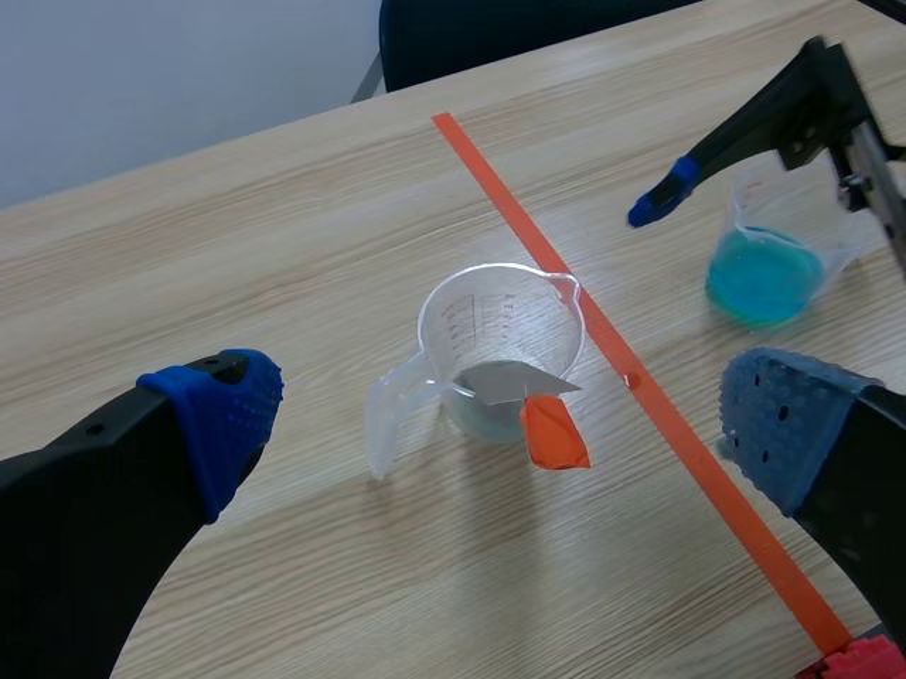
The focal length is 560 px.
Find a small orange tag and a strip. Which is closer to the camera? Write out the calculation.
Small orange tag: pixel (552, 434), depth ≈ 20.8 cm
Strip: pixel (828, 633), depth ≈ 29.5 cm
Compare the depths: 20.8 < 29.5
Closer to the camera: small orange tag
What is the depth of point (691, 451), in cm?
35.5
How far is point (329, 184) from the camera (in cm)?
51.5
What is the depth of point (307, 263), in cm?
46.2
